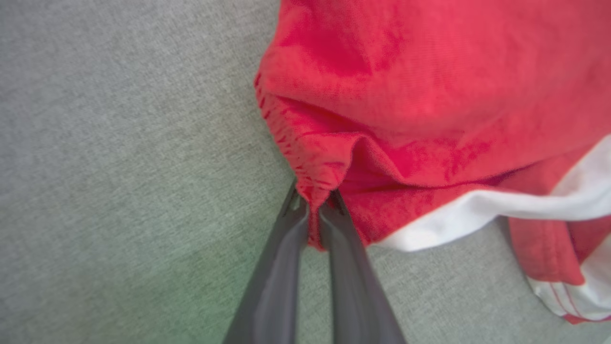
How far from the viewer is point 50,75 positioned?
0.09 meters

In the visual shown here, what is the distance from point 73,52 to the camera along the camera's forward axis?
9.1 cm

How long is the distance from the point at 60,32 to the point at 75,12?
11 millimetres

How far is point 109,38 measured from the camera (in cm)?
9.3

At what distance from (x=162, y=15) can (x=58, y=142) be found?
6.6 centimetres

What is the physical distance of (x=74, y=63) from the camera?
0.298 feet

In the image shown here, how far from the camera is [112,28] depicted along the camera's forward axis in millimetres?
94

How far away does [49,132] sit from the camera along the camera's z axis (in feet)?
0.28

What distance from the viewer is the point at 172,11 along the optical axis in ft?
0.32

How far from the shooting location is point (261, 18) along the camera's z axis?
0.10 meters

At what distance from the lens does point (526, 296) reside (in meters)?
0.12

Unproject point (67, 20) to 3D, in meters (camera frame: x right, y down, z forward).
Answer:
(-0.102, -0.061, 0.093)

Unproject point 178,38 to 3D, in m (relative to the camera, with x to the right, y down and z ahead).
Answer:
(-0.053, -0.052, 0.096)

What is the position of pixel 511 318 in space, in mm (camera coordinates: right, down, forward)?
(109, 83, 116)
